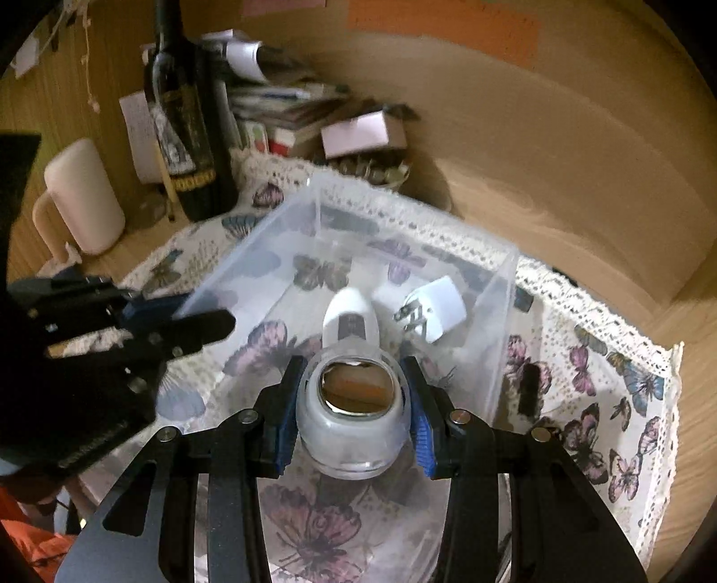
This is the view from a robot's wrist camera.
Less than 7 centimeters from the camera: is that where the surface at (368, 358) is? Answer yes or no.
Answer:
no
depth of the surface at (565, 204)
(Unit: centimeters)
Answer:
22.9
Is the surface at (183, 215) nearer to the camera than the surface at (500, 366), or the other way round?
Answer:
surface at (500, 366)
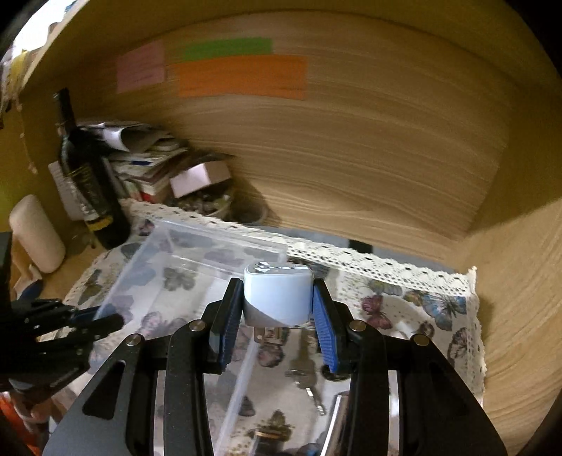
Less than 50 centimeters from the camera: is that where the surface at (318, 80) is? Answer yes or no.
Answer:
yes
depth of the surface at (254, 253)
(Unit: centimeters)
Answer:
30.5
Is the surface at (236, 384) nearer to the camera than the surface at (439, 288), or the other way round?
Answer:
surface at (236, 384)
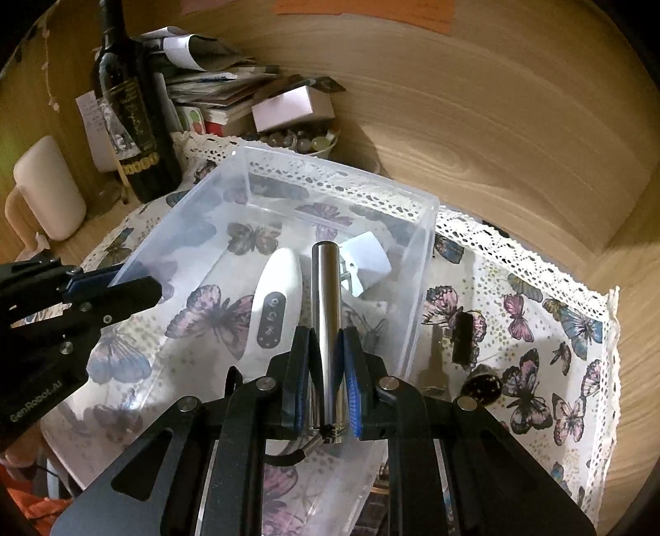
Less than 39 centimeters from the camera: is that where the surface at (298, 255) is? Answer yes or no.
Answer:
yes
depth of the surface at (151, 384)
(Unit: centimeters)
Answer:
14.2
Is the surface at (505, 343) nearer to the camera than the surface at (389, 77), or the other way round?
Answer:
surface at (505, 343)
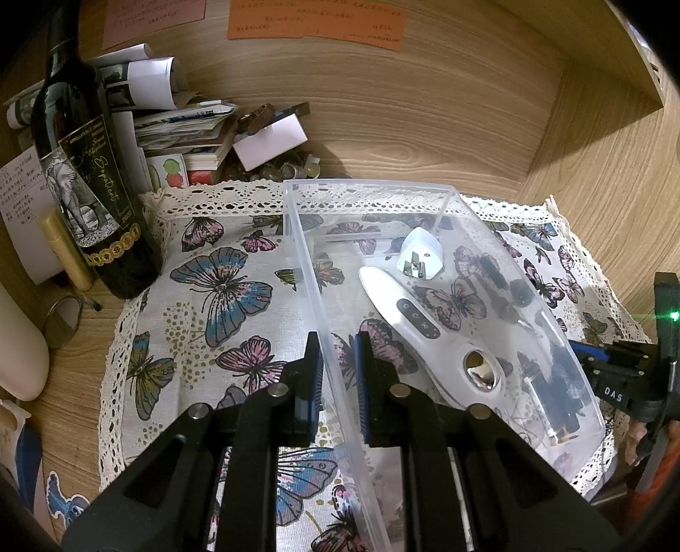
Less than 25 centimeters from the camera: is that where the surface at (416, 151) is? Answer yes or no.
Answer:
no
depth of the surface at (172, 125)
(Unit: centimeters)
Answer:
16.1
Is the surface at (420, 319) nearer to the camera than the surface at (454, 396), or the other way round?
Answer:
surface at (454, 396)
